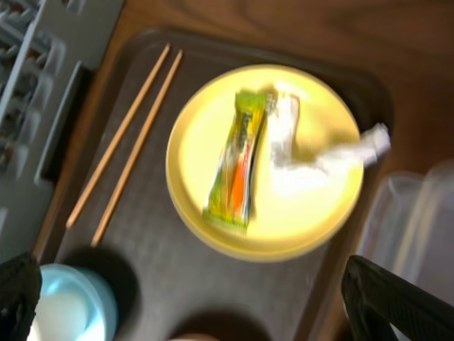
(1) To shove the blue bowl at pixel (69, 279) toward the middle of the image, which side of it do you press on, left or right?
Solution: left
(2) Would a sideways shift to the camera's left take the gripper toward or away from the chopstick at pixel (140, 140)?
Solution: toward
